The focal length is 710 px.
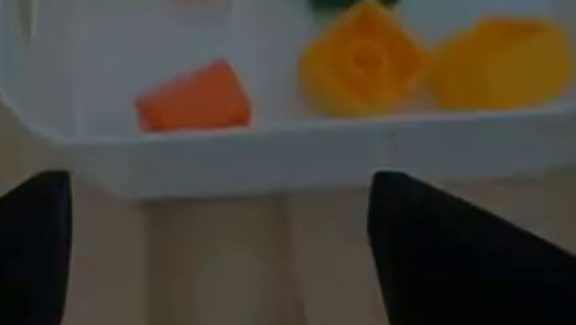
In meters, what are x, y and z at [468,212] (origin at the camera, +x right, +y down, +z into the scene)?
(0.022, 0.006, 0.095)

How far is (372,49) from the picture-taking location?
23.7 centimetres

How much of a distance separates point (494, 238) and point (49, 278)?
0.054m

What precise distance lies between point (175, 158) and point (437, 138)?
0.066m

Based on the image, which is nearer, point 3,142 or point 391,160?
point 391,160

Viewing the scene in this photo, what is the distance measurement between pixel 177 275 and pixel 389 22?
107mm

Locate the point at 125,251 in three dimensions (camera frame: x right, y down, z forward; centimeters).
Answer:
(-5.3, 2.9, 22.8)

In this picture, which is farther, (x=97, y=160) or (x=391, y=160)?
(x=391, y=160)

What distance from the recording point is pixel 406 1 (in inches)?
10.34

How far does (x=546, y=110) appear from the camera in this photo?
0.171 metres

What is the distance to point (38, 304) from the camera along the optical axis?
3.35 inches

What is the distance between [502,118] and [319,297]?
8.7 centimetres

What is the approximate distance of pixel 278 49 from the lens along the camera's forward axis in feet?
0.827

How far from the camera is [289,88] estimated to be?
9.77 inches

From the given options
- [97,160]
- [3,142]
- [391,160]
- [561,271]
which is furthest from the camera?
[3,142]

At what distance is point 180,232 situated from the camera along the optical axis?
23.2 centimetres

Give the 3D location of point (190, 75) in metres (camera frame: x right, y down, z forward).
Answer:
(-0.031, -0.028, 0.223)

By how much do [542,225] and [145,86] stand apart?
0.452 feet

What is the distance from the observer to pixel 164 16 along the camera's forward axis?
25.3 centimetres

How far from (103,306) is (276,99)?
0.090 meters

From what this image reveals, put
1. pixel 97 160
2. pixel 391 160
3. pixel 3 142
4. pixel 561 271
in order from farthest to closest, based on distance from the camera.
1. pixel 3 142
2. pixel 391 160
3. pixel 97 160
4. pixel 561 271

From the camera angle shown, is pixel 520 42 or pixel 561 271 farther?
pixel 520 42

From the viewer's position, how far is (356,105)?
0.235m
